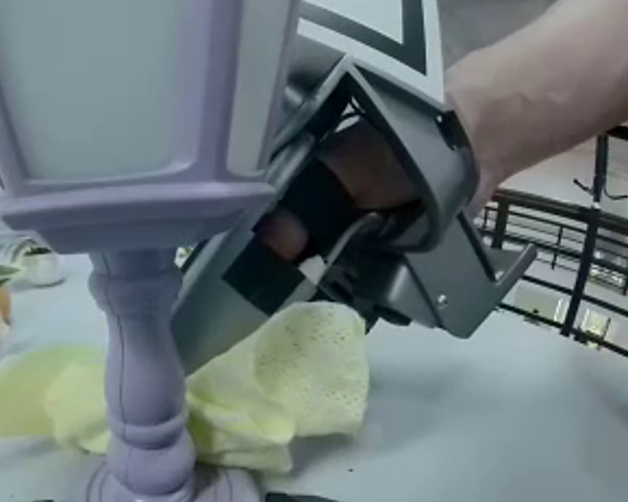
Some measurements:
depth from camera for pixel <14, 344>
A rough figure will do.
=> That's 17 centimetres.
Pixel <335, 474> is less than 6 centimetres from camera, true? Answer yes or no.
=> no
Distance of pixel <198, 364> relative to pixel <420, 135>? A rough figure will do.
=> Best guess: 9 centimetres.
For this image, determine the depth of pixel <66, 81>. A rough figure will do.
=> About 4 centimetres.
